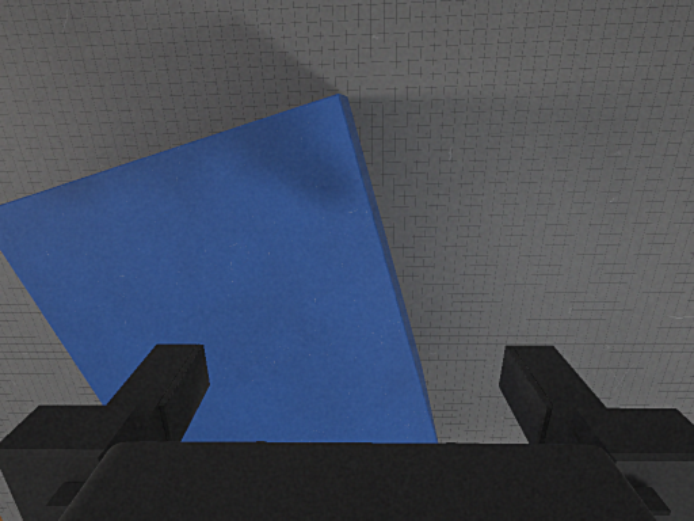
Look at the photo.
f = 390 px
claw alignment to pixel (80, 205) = 6 inches left, 1 inch up
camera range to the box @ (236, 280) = 8 inches
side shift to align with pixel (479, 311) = 4 inches right
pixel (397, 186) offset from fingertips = 1 inch right, 1 inch up, 7 inches forward
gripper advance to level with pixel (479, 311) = 7 inches
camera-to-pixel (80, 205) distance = 8 inches
